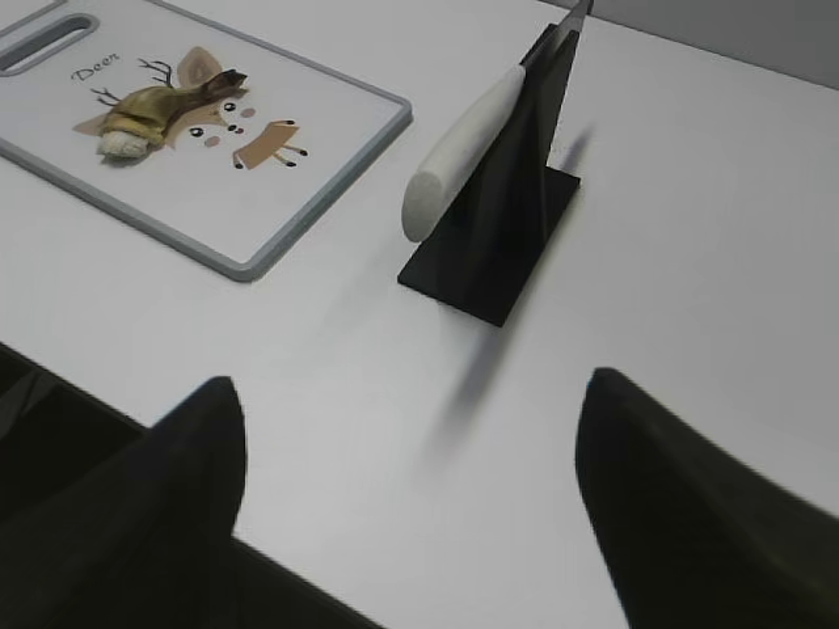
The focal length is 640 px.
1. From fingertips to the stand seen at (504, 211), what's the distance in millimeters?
309
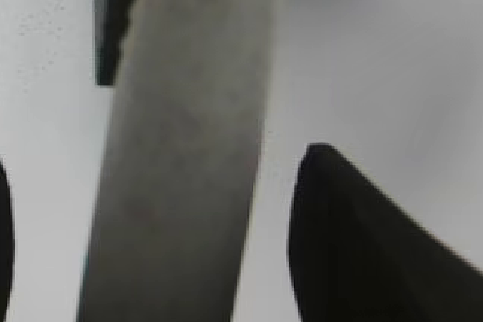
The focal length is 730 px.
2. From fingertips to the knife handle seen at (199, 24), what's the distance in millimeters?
55
